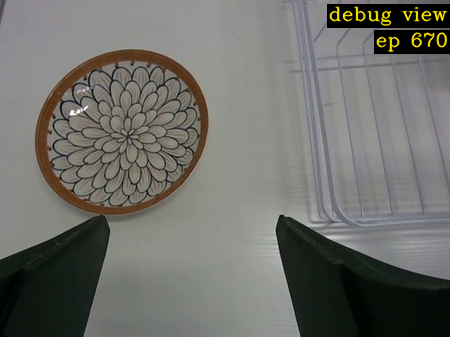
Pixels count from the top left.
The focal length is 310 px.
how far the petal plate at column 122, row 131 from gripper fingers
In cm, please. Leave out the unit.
25.8
